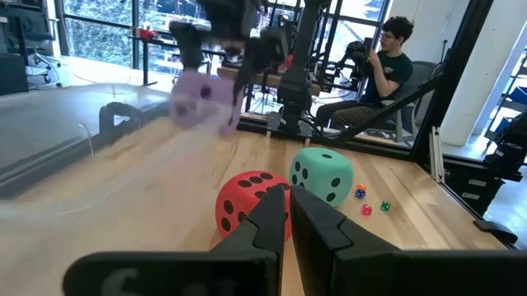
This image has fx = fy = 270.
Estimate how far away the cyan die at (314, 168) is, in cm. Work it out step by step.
True span ≈ 10.5 cm
Opposite edges: (294, 157), (351, 188)
Apparent span = √((351 − 294)² + (188 − 157)²) = 65 px
Distance = focal length × true span ÷ apparent span = 270 × 10.5 ÷ 65 = 43.6 cm
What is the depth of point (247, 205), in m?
0.296
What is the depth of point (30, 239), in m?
0.288
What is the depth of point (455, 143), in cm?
406.0
